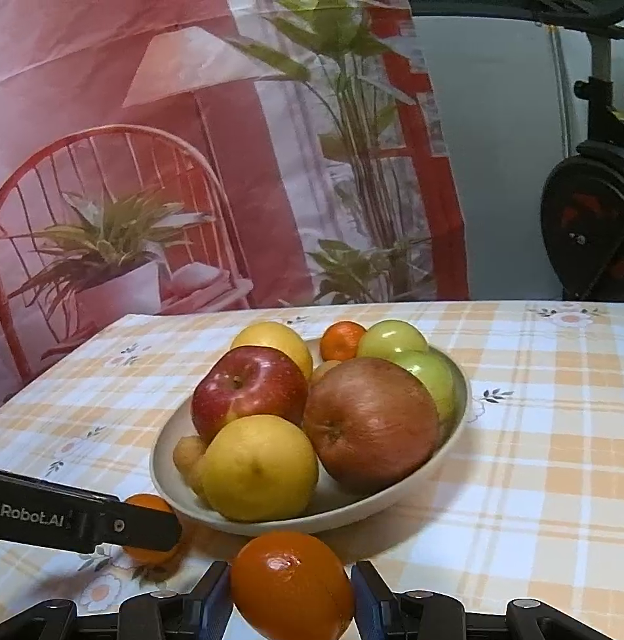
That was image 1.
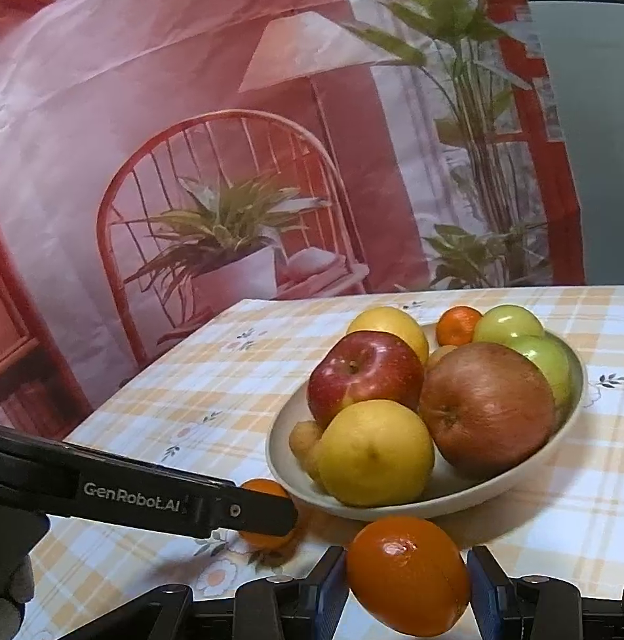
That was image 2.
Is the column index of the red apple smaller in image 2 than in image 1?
no

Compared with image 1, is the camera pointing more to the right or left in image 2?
left

